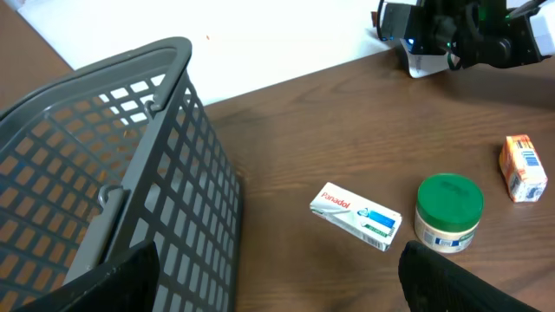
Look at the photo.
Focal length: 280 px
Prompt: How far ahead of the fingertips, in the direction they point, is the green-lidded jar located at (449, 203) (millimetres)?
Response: 183

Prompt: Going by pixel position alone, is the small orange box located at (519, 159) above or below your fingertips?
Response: Above.

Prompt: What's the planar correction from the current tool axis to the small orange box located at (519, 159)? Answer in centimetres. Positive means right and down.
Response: (30.1, 8.6)

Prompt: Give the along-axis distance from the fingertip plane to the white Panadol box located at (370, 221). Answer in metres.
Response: 0.229

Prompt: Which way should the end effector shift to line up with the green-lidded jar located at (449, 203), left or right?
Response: right

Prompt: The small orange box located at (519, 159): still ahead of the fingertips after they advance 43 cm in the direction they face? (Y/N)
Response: N.

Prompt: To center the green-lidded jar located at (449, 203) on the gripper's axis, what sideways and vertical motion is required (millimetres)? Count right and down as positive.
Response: (187, 110)

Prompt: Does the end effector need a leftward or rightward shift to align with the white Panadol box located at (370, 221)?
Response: right

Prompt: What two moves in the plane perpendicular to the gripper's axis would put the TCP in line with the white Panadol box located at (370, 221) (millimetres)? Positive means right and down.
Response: (122, 172)

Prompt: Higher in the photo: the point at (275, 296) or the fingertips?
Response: The fingertips.

